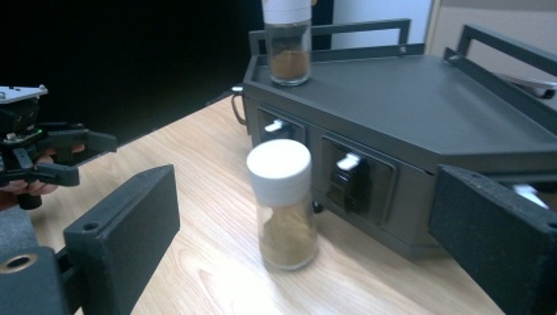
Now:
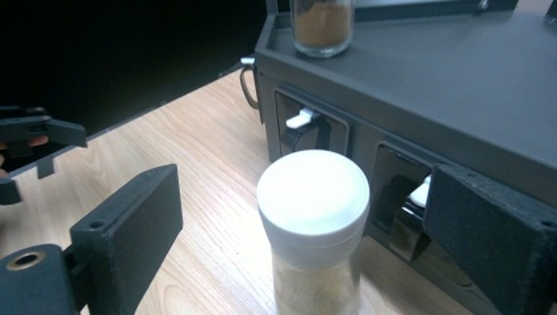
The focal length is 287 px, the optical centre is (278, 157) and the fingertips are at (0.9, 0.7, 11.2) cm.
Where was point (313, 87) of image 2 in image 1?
[283, 105]
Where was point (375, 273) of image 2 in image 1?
[329, 233]
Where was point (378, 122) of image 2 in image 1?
[322, 125]
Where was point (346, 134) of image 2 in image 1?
[303, 134]
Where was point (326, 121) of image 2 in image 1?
[292, 128]
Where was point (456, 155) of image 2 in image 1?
[367, 142]
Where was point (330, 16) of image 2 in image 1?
[293, 59]
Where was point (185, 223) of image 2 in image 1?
[191, 210]
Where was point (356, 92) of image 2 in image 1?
[311, 104]
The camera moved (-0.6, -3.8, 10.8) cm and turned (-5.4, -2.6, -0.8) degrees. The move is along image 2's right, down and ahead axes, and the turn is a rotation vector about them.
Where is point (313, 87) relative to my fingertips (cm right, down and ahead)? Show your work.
Same point in image 1: (283, 105)
Lens distortion: small
Without the rotation = (283, 105) rotated by (5.4, 2.6, 0.8) degrees = (297, 77)
Disparity in x = 297 - 313 = -16 px
Pixels from centre = 297 - 278 = 19 px
Depth = (focal length × move right - pixels from centre × move ahead) / disparity = (287 × (-0.6) - 19 × 10.8) / (-16) = (-172.2 - 205.2) / (-16) = -377.4 / (-16) = 23.6 cm
Right of the camera = (x - centre x) × depth / focal length = (313 - 278) × 23.6 / 287 = 2.9 cm
Down from the camera = (y - centre y) × depth / focal length = (87 - 157) × 23.6 / 287 = -5.8 cm
Offset = (right, down, depth) - fingertips = (2.9, -5.8, 23.6) - (0.9, 0.7, 11.2) = (2.0, -6.5, 12.4) cm
Would closing now pinch that exact spot? no
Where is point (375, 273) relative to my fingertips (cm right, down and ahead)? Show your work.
Same point in image 1: (329, 233)
Lens distortion: small
Without the rotation = (329, 233) rotated by (5.4, 2.6, 0.8) degrees = (341, 206)
Disparity in y = 206 - 273 = -67 px
Pixels from centre = 206 - 157 = 49 px
Depth = (focal length × move down - pixels from centre × move ahead) / disparity = (287 × (-3.8) - 49 × 10.8) / (-67) = (-1090.6 - 529.2) / (-67) = -1619.8 / (-67) = 24.2 cm
Right of the camera = (x - centre x) × depth / focal length = (375 - 278) × 24.2 / 287 = 8.2 cm
Down from the camera = (y - centre y) × depth / focal length = (273 - 157) × 24.2 / 287 = 9.8 cm
Offset = (right, down, depth) - fingertips = (8.2, 9.8, 24.2) - (0.9, 0.7, 11.2) = (7.3, 9.1, 13.0) cm
Would closing now pinch that exact spot? no
